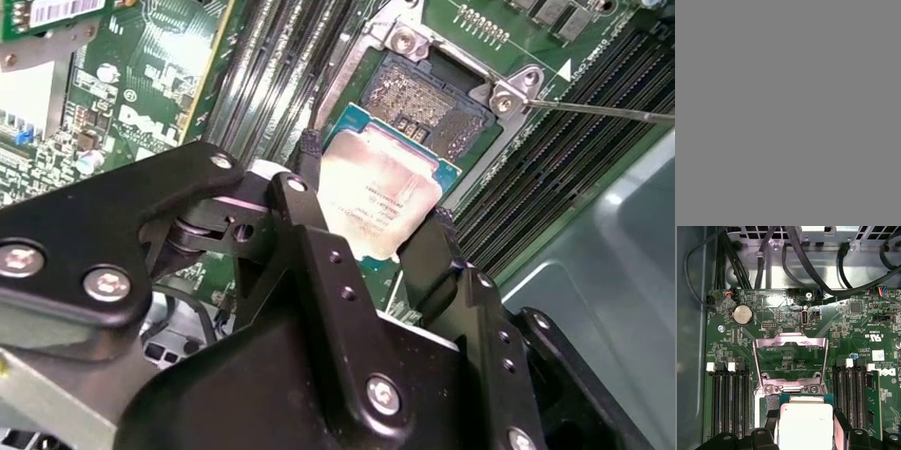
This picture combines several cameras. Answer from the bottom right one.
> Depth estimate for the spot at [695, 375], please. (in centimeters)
18.2
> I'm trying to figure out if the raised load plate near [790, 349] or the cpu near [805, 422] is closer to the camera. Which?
cpu
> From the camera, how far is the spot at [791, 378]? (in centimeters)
19.5
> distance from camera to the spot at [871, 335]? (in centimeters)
19.8
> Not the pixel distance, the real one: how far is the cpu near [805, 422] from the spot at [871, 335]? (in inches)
4.6
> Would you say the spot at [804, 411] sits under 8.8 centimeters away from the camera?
No.
